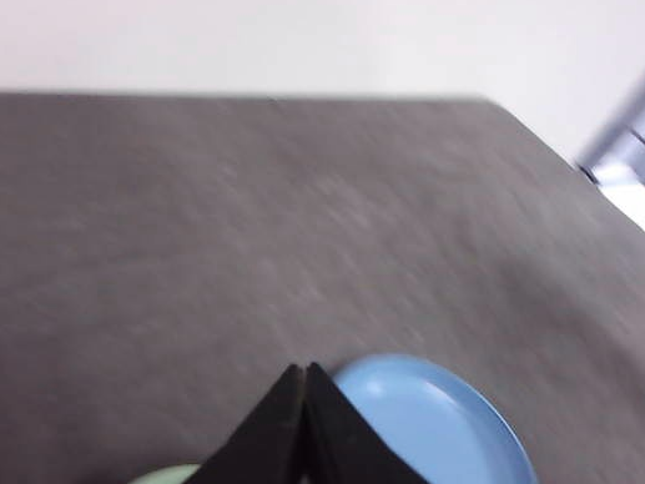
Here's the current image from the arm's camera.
Question: Please report the distance between the lens and the blue plate at pixel (x=434, y=444). Measure in cm.
Answer: Estimated at 49.3 centimetres.

Question: Looking at this photo, what's the depth of the surface at (x=15, y=10) (cm)?
Answer: The surface at (x=15, y=10) sits about 58.3 centimetres away.

Question: Depth estimate for the surface at (x=33, y=203), please. Measure in cm.
Answer: It's roughly 54.0 centimetres from the lens.

Question: Does the gap between the lens and the surface at (x=497, y=215) exceed 100 centimetres?
Answer: no

Question: how far away is the surface at (x=137, y=343) from the camera in this shot
Measure in cm.
Answer: 47.2 centimetres, roughly.

Question: Along the viewing direction, how far away is the surface at (x=50, y=102) (cm)?
Answer: Looks like 66.0 centimetres.

